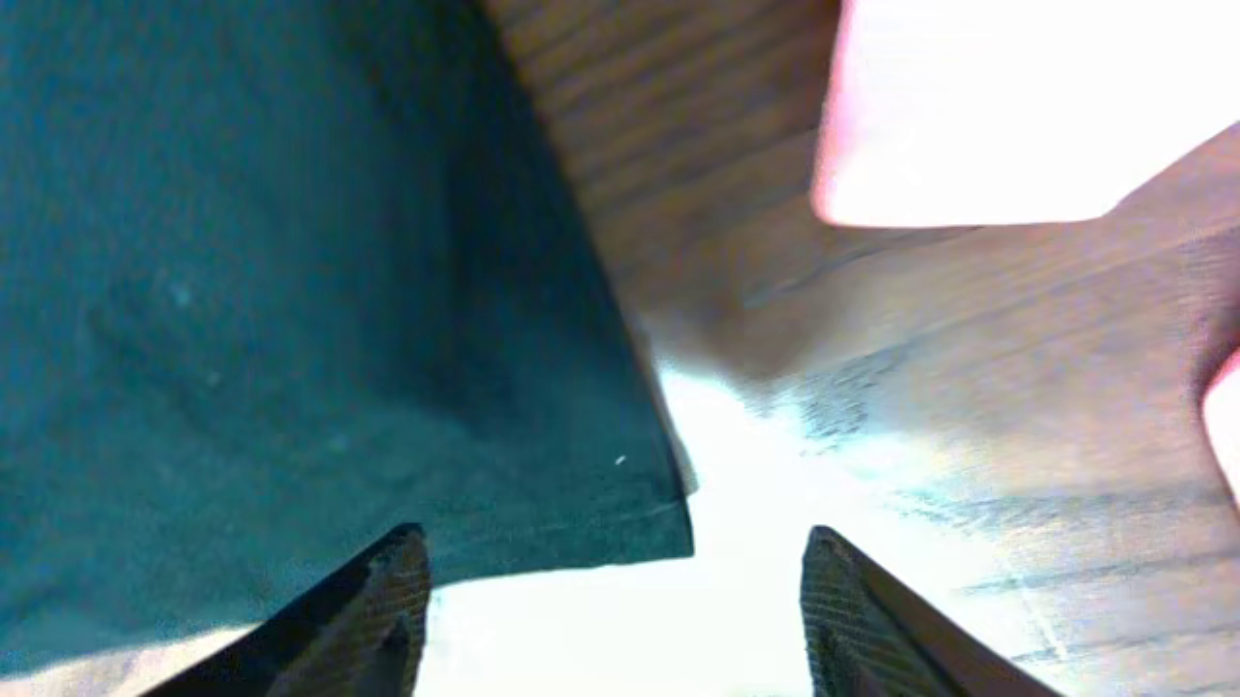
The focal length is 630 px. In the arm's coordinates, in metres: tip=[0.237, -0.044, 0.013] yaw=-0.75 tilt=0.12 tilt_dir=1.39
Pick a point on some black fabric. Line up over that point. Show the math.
Black fabric: at (316, 355)
Spot straight below the gripper: (624, 479)
Error right in the image: about -0.059 m
Error up in the image: about 0.023 m
Image right, in the arm's axes = (cos(yaw), sin(yaw)) = (cos(-0.75), sin(-0.75)) = (0.732, -0.682)
Image up, in the arm's axes = (-sin(yaw), cos(yaw)) = (0.682, 0.732)
Move = error right * image right + error up * image up = -0.059 * (0.732, -0.682) + 0.023 * (0.682, 0.732) = (-0.028, 0.057) m
Target = tip + move = (0.237, -0.044) + (-0.028, 0.057) = (0.209, 0.013) m
Distance to move = sqrt((-0.028)^2 + 0.057^2) = 0.064 m
Lined up before moving (within 0.02 m)? 0.064 >= 0.02, so no
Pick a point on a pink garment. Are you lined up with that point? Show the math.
Pink garment: at (1014, 109)
Spot straight below the gripper: (624, 479)
Error right in the image: about 0.050 m
Error up in the image: about 0.067 m
Image right, in the arm's axes = (cos(yaw), sin(yaw)) = (cos(-0.75), sin(-0.75)) = (0.732, -0.682)
Image up, in the arm's axes = (-sin(yaw), cos(yaw)) = (0.682, 0.732)
Move = error right * image right + error up * image up = 0.050 * (0.732, -0.682) + 0.067 * (0.682, 0.732) = (0.082, 0.015) m
Target = tip + move = (0.237, -0.044) + (0.082, 0.015) = (0.319, -0.029) m
Distance to move = sqrt(0.082^2 + 0.015^2) = 0.083 m
Lined up (within 0.02 m)? 0.083 >= 0.02, so no
